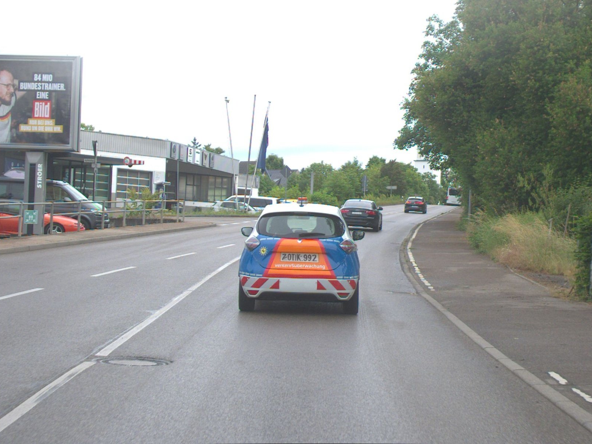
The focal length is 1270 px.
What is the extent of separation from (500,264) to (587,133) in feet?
34.3

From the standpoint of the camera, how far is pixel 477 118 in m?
44.7

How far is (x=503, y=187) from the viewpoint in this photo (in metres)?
41.1

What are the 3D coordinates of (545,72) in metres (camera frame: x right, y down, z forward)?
(8.10, -4.81, 41.05)

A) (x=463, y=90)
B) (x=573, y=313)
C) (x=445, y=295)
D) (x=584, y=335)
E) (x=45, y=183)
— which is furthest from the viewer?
(x=463, y=90)

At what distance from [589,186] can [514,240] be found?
2593mm

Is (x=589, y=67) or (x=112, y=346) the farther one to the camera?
(x=589, y=67)

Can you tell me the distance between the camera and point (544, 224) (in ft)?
114

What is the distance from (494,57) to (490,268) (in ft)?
50.4

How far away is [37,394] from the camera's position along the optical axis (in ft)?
31.7

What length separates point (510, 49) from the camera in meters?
42.6

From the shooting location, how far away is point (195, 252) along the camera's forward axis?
31052mm

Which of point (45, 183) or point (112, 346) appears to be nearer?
point (112, 346)

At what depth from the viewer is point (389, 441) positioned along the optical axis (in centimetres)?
820

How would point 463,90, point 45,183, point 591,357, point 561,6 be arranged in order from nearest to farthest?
point 591,357 → point 45,183 → point 561,6 → point 463,90

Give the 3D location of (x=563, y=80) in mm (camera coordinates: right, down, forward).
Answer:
(8594, -4515, 40658)

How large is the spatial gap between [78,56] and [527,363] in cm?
2789

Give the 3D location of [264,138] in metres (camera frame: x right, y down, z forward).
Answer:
(-1.83, -4.79, 73.65)

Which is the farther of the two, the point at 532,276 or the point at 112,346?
the point at 532,276

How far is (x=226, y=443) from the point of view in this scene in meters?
7.96

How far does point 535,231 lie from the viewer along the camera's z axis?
3131cm

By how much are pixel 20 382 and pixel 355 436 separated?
3.22m

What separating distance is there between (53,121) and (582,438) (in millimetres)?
31369
